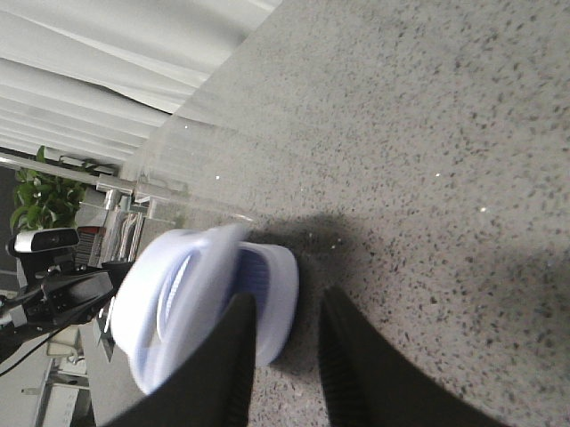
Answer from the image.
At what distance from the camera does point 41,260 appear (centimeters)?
Roughly 49.2cm.
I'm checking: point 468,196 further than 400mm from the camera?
No.
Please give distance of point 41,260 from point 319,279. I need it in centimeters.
Roughly 37.0cm.
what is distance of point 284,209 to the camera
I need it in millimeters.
Roughly 337mm.
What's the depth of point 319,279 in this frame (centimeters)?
Roughly 27.0cm.
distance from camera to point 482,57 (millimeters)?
Roughly 198mm.
